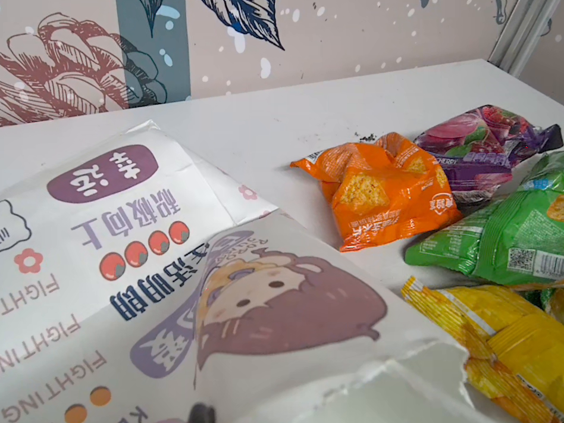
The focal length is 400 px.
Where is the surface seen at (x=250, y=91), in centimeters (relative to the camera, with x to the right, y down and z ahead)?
(-5.1, -16.6, 58.3)

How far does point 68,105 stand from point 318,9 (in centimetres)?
36.0

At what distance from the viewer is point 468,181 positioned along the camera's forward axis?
15.57 inches

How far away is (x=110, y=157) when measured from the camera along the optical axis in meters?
0.24

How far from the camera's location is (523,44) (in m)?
0.75

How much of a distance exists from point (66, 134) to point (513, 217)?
17.80 inches

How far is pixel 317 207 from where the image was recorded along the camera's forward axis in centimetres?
42.0

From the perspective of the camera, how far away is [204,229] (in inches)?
9.70

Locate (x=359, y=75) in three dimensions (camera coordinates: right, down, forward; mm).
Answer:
(117, -205, 669)

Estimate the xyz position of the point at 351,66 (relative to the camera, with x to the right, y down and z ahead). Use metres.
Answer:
(0.102, -0.213, 0.649)

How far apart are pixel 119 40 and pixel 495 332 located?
45.6 cm

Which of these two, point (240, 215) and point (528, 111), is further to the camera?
point (528, 111)

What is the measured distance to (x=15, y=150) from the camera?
1.314ft

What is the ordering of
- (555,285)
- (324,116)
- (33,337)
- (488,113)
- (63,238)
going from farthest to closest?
(324,116) > (488,113) > (555,285) > (63,238) > (33,337)

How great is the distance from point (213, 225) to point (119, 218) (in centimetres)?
6.0

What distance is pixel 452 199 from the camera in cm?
40.8

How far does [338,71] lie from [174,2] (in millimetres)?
283

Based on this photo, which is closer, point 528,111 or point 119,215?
point 119,215

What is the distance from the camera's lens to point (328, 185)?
41.8 cm

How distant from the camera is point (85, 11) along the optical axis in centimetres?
41.6

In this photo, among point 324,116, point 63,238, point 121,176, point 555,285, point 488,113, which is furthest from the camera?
point 324,116

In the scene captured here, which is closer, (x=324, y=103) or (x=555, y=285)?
(x=555, y=285)

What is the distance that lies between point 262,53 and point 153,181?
1.220 feet
